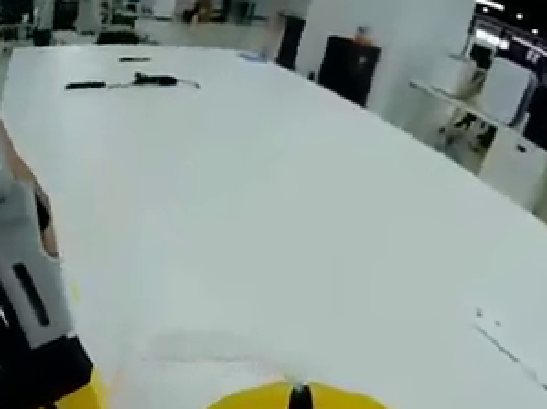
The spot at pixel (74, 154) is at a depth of 64 cm.
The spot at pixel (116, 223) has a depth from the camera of 51 cm.
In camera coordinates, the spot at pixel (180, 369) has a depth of 35 cm.
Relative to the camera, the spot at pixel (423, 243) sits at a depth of 66 cm.
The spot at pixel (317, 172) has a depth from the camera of 81 cm.
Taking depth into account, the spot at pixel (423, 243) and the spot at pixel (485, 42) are 481 cm apart.
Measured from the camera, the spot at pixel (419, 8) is 241 cm away.
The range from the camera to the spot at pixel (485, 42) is 417 cm.
